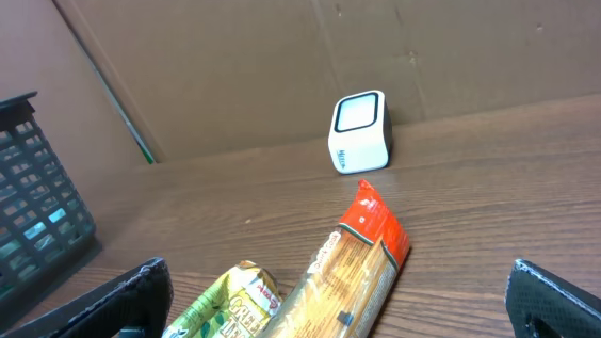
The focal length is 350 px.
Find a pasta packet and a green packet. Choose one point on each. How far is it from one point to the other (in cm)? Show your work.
Pasta packet: pixel (327, 314), depth ≈ 26.6 cm
Green packet: pixel (230, 311), depth ≈ 31.4 cm
Offset across the image ≈ 9.2 cm
Depth offset = 31.4 - 26.6 = 4.8 cm
Total distance = √(offset across the image² + depth offset²) = √(9.2² + 4.8²) = 10.4 cm
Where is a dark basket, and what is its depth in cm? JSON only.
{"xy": [46, 218], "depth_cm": 52.4}
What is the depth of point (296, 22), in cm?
64.5
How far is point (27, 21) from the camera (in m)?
0.872
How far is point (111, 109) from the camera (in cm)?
103.8
